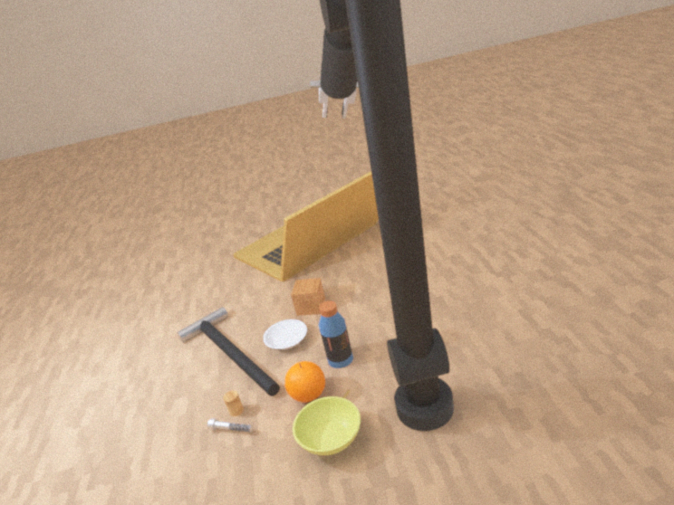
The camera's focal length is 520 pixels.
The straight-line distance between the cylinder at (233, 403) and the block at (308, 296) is 11 in.
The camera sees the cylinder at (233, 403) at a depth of 34 in.
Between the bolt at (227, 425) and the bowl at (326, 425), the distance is 7 in.
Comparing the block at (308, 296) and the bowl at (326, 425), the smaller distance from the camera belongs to the bowl.
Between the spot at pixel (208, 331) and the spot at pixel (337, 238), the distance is 16 in.
